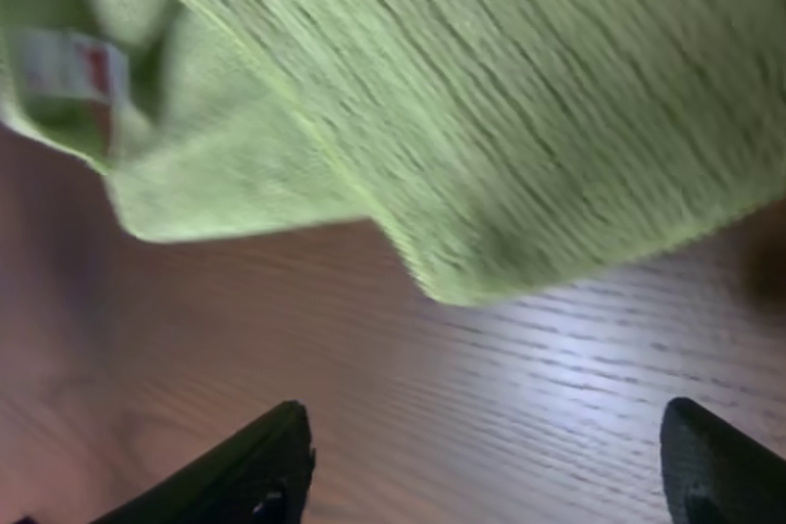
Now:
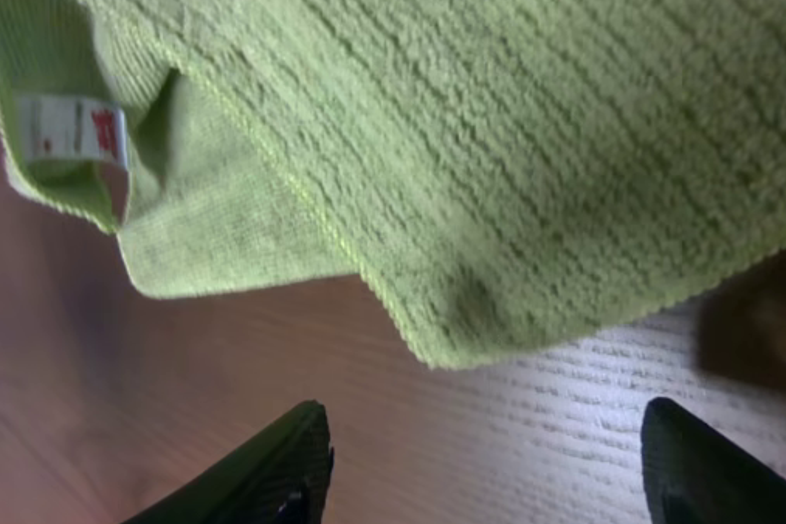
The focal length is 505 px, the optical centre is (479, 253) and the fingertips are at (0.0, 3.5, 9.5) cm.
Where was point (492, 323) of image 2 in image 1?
[505, 262]
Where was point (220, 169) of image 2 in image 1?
[227, 113]
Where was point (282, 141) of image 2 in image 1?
[296, 85]
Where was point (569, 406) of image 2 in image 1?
[567, 341]
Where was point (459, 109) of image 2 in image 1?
[484, 60]
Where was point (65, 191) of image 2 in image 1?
[61, 131]
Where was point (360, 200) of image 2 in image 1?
[376, 144]
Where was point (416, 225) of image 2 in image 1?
[432, 169]
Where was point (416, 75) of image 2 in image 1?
[443, 25]
